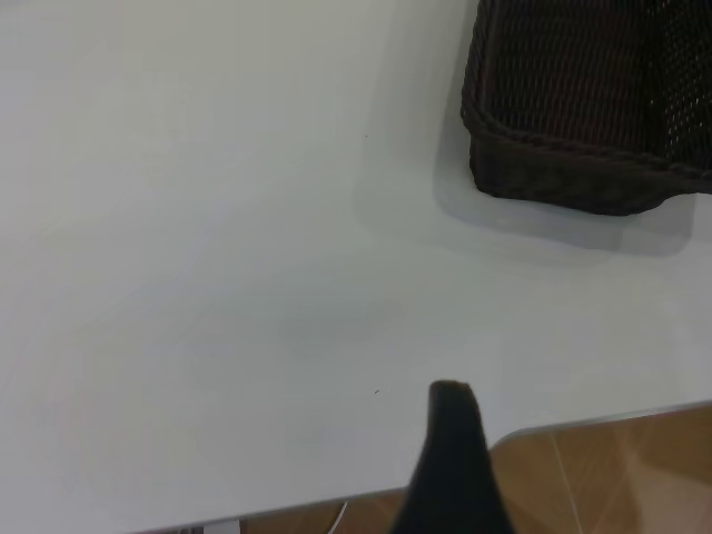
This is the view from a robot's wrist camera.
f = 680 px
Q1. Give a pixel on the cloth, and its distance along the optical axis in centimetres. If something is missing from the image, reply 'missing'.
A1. missing

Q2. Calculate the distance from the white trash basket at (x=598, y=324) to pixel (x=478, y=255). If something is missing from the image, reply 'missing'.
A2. missing

